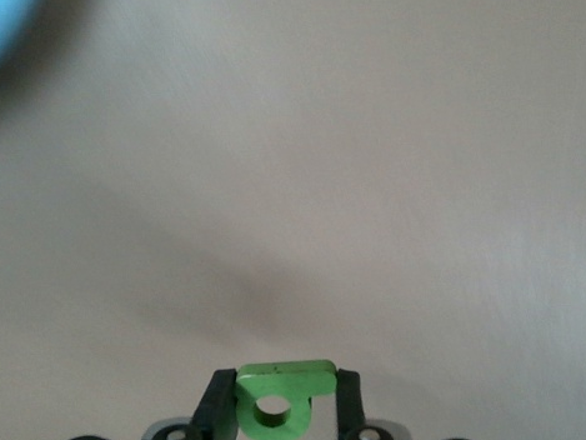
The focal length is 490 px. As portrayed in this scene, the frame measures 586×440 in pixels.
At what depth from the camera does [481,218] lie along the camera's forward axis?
20.1 centimetres

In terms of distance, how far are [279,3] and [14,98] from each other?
0.390ft

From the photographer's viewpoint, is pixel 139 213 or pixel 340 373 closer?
pixel 340 373

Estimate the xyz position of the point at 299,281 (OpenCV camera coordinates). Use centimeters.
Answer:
(0.3, 2.7, 20.8)

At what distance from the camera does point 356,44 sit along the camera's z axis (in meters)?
0.201

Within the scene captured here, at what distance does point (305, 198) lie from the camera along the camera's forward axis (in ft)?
0.676

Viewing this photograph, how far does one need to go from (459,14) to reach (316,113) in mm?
71

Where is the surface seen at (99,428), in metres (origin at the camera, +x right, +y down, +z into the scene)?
(-0.087, 0.094, 0.218)

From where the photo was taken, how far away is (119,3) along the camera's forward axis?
20.6 cm

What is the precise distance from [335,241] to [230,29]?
3.88 inches

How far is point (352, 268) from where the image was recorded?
20.7cm

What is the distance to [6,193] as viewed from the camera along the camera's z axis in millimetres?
214

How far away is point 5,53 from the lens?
0.209 m

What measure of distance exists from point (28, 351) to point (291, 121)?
155 millimetres

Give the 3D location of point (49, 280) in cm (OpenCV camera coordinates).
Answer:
(-10.7, 2.7, 21.6)

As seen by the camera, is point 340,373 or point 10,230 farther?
point 10,230

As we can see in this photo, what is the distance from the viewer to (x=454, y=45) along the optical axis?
7.79 inches

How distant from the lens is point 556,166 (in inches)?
7.80

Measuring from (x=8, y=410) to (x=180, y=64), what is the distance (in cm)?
17.3
